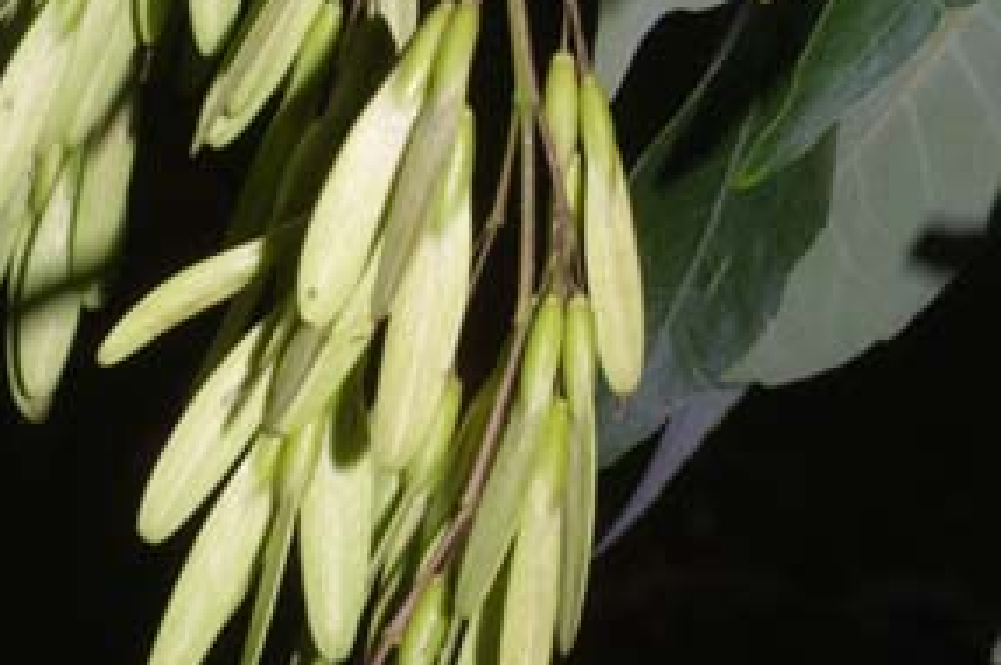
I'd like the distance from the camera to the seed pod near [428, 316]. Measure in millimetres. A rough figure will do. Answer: 391mm.
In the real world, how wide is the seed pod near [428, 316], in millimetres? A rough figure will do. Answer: 7mm.
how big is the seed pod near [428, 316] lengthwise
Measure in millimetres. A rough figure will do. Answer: 35mm.
